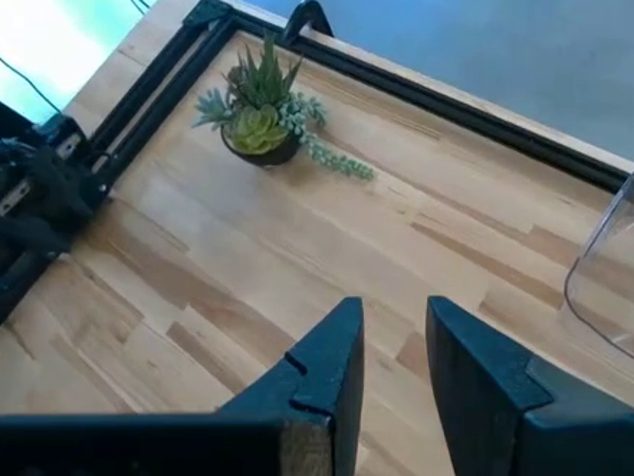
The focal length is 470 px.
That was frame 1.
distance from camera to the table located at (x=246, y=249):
59.0 cm.
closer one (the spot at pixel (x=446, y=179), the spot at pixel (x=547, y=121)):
The spot at pixel (x=446, y=179).
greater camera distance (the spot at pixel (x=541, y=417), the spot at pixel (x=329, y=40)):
The spot at pixel (x=329, y=40).
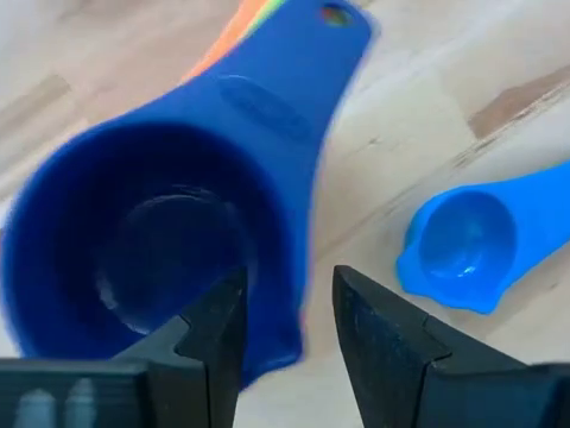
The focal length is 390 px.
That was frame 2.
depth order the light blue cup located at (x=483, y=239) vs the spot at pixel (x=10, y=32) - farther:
The light blue cup located at (x=483, y=239).
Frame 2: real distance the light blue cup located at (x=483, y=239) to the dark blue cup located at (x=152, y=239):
14.8 cm.
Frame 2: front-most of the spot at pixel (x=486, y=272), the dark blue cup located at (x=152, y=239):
The dark blue cup located at (x=152, y=239).
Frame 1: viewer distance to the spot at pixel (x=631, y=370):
41.6 cm.
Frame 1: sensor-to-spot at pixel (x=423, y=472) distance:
44.6 cm.
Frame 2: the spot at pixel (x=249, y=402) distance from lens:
18.6 cm.
